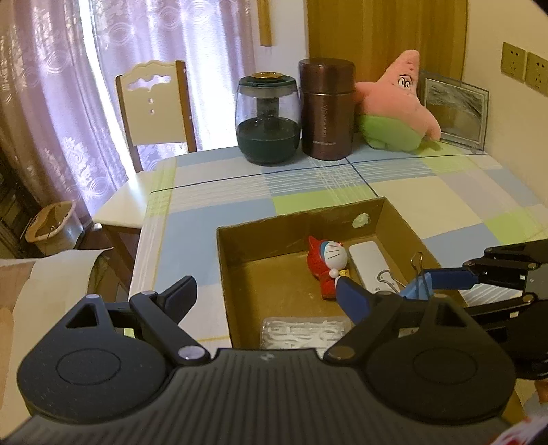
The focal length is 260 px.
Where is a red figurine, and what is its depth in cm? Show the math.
Location: (328, 257)
Endpoints: (327, 240), (327, 299)
Apparent span = 299 - 240 = 59 px
True span ≈ 6.3 cm
Distance from the camera = focal length × true span / apparent span = 260 × 6.3 / 59 = 27.8 cm
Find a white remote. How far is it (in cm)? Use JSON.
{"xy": [366, 255], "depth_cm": 28.4}
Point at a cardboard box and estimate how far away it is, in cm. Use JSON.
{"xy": [267, 278], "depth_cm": 29.1}
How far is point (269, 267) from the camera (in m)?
0.30
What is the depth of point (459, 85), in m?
0.45
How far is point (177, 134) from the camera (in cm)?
102.8
